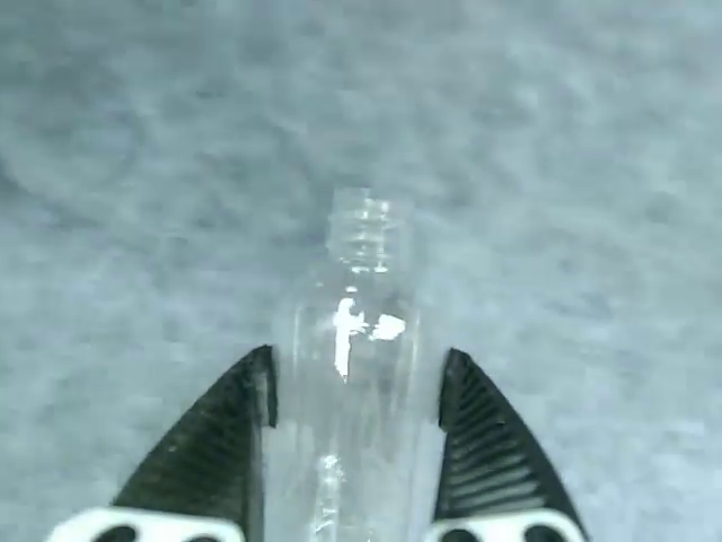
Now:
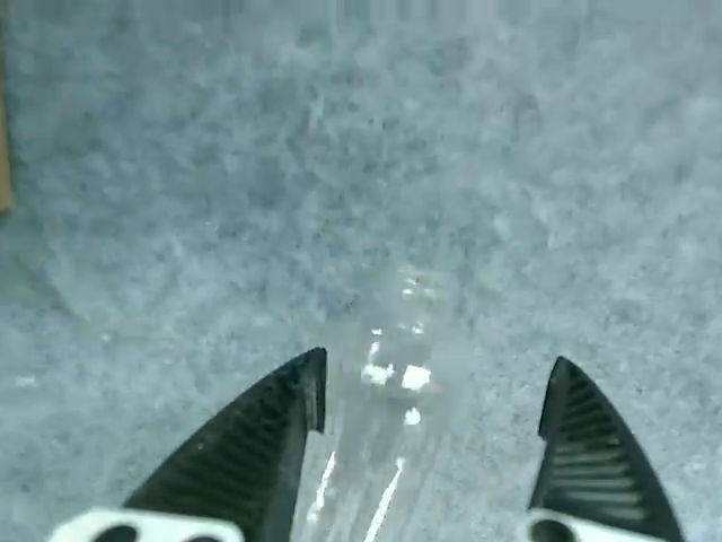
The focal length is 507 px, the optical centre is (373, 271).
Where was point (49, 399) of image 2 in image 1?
out of view
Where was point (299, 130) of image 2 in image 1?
out of view
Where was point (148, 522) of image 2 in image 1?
on the gripper
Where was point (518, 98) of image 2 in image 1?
out of view
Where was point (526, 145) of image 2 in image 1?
out of view
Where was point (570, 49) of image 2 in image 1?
out of view
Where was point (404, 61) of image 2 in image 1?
out of view
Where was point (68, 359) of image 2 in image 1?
out of view
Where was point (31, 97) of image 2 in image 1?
out of view
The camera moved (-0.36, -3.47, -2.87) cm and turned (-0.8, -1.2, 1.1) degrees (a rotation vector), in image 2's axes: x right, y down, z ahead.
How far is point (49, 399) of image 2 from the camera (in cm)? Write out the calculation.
Same point in image 1: out of view, so can't triangulate
Estimated depth ≈ 16.1 cm
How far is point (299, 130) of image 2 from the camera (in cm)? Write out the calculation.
Same point in image 1: out of view, so can't triangulate
Estimated depth ≈ 13.1 cm
